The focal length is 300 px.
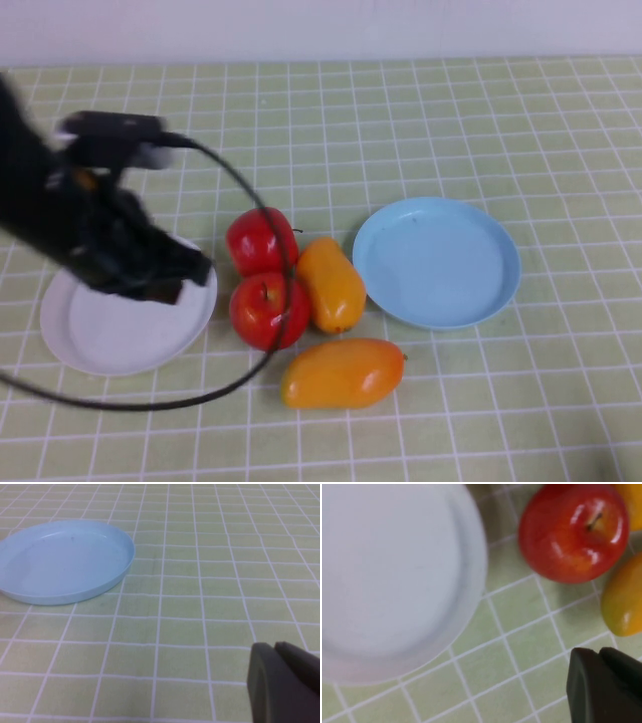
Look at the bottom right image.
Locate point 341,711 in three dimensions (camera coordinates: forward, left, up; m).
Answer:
(0.251, 0.114, -0.086)

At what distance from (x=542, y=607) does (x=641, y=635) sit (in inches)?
3.94

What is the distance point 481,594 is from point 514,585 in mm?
30

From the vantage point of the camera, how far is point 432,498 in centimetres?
24.8

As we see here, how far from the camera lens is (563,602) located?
27.2 cm

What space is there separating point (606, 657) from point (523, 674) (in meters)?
0.17

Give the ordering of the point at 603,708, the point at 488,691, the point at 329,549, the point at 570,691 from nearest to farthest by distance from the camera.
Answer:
the point at 603,708, the point at 570,691, the point at 329,549, the point at 488,691

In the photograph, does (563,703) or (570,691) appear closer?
(570,691)

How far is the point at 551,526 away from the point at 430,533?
10.0 cm

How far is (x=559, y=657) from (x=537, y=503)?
0.455 ft

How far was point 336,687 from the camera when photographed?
0.25 metres

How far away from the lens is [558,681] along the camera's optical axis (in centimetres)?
27.7

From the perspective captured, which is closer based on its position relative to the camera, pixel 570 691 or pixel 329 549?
pixel 570 691

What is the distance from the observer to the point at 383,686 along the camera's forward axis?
0.25m

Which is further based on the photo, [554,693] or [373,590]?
[554,693]

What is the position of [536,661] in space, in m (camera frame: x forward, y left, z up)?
(0.273, -0.051, -0.049)

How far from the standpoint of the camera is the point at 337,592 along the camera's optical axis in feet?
0.79

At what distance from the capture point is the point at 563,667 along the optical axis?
27.7 centimetres

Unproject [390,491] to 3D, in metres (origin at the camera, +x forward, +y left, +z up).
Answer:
(0.242, 0.071, 0.093)

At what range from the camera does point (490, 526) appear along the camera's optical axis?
0.26 meters

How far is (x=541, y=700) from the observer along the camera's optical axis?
0.28 meters

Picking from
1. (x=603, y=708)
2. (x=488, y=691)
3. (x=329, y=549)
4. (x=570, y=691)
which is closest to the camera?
(x=603, y=708)

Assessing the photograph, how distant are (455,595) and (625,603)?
13.6cm
